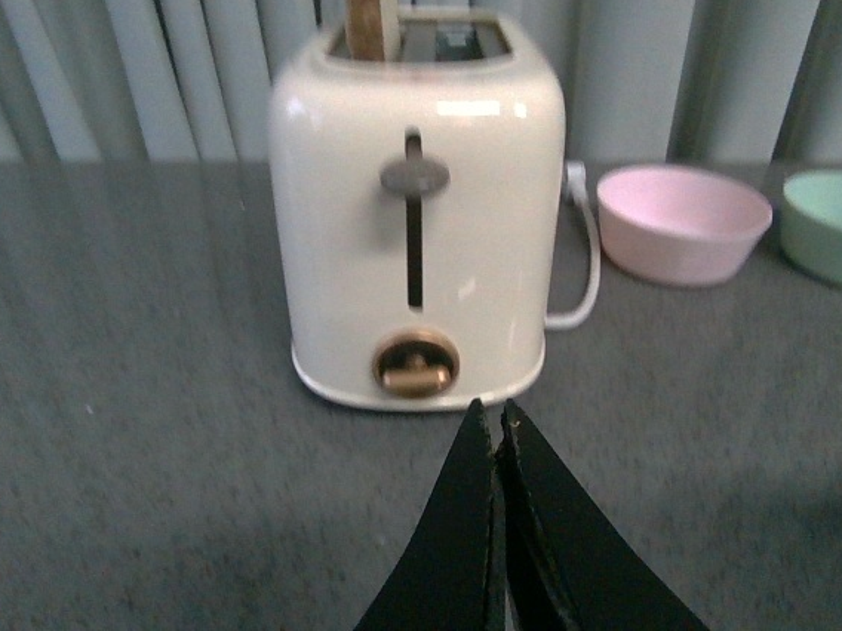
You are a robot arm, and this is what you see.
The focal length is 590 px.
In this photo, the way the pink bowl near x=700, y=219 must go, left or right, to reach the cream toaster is left.
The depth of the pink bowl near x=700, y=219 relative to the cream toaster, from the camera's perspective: farther.
